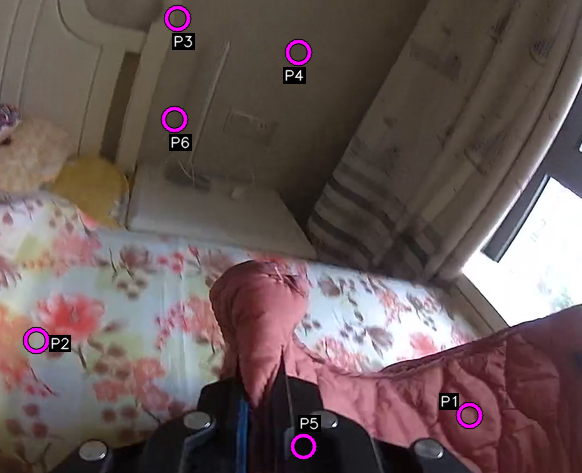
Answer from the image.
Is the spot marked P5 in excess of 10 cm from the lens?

no

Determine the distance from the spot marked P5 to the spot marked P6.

107.0 cm

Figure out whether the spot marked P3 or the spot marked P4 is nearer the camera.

the spot marked P3

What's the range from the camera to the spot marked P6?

97.7 cm

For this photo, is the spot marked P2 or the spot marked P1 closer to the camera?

the spot marked P1

